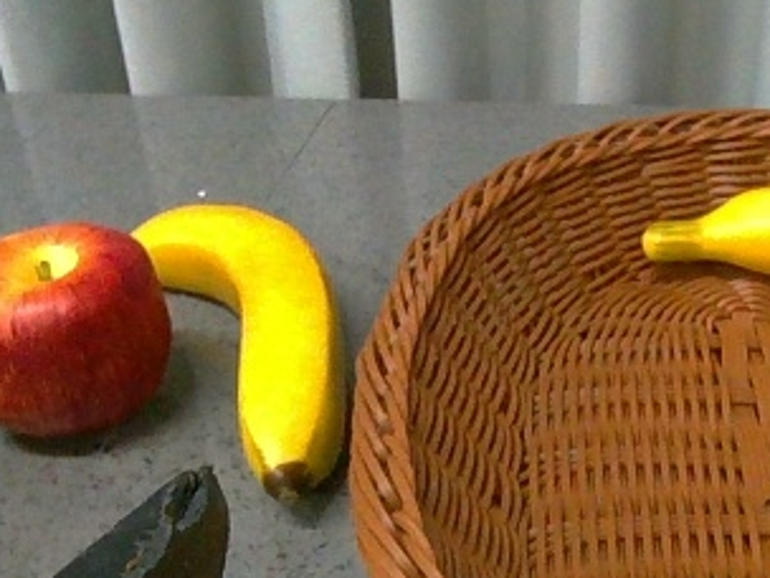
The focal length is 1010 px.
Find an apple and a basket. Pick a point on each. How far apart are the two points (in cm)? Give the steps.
Apple: pixel (54, 308), depth ≈ 32.6 cm
Basket: pixel (647, 561), depth ≈ 29.0 cm
Difference in the image plane ≈ 20.1 cm
Depth difference = 32.6 − 29.0 = 3.6 cm
Straight-line distance = √(difference in the image plane² + depth difference²) = √(20.1² + 3.6²) = 20.4 cm
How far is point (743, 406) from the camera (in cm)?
34.9
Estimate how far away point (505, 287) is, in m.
0.37
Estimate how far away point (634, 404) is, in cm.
34.9
